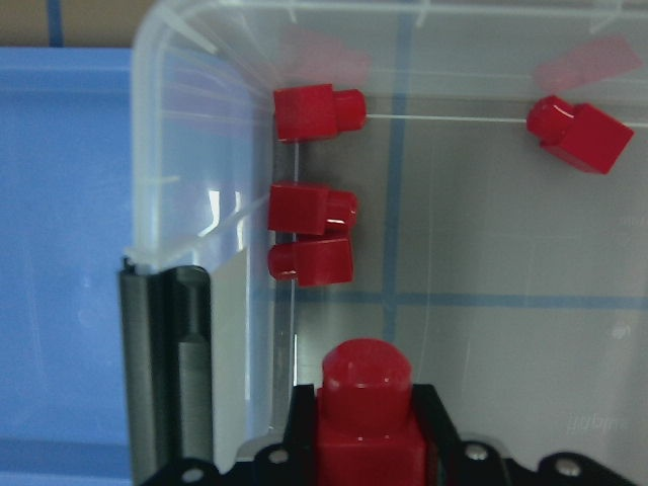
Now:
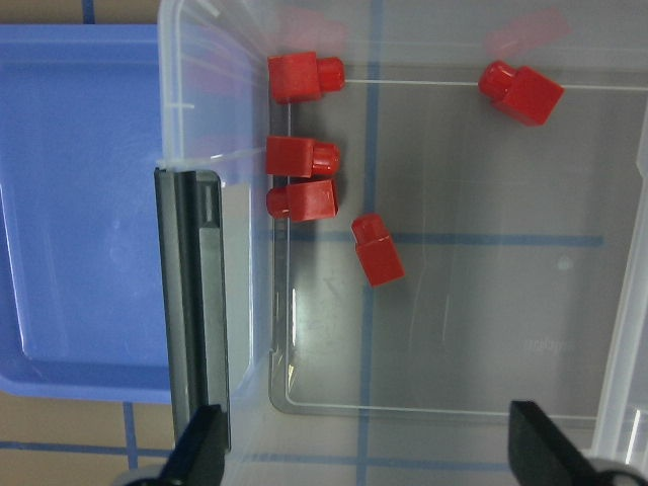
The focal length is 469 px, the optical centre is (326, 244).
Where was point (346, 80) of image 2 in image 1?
[367, 115]
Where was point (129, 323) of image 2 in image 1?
[102, 396]
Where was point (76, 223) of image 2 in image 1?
[38, 280]
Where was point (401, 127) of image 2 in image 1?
[430, 170]
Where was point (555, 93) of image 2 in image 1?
[623, 136]
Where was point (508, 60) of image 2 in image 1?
[564, 95]
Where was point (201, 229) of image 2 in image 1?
[183, 343]
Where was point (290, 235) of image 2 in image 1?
[294, 296]
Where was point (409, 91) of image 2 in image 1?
[441, 129]
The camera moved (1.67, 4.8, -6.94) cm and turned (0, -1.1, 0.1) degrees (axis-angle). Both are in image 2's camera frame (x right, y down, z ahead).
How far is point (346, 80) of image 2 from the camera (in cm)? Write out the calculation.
In image 1: (367, 115)
Lens distortion: small
With the camera's turn undone = (367, 115) rotated by (0, 1.1, -0.1) degrees = (376, 115)
Disparity in y = 115 - 80 = 35 px
Pixels from centre = 115 - 244 = -129 px
Depth = (focal length · move down - pixels from centre · move ahead) / disparity = (469 · 4.8 - (-129) · (-6.94)) / 35 = (2251.2 - 895.26) / 35 = 1355.94 / 35 = 38.7 cm
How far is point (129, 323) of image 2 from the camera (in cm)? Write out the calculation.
In image 1: (102, 396)
Lens distortion: small
With the camera's turn undone = (102, 396) rotated by (0, 1.1, -0.1) degrees = (113, 395)
Disparity in y = 395 - 323 = 72 px
Pixels from centre = 395 - 244 = 151 px
Depth = (focal length · move down - pixels from centre · move ahead) / disparity = (469 · 4.8 - 151 · (-6.94)) / 72 = (2251.2 - (-1047.94)) / 72 = 3299.14 / 72 = 45.8 cm
